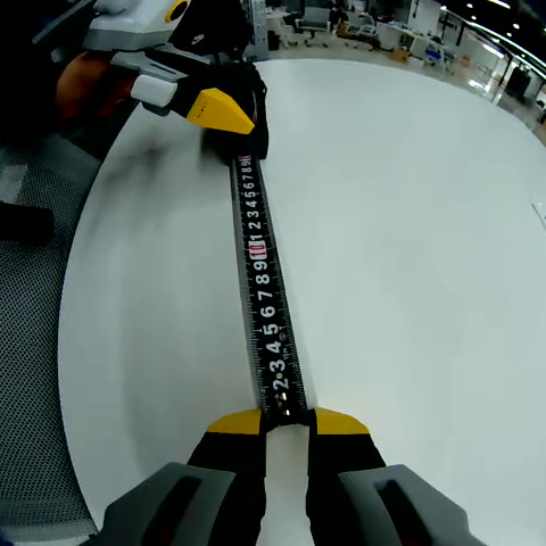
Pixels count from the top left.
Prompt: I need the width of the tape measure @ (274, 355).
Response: Best guess: 2.3cm.

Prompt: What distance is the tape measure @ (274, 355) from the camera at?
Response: Approximately 11.6cm.

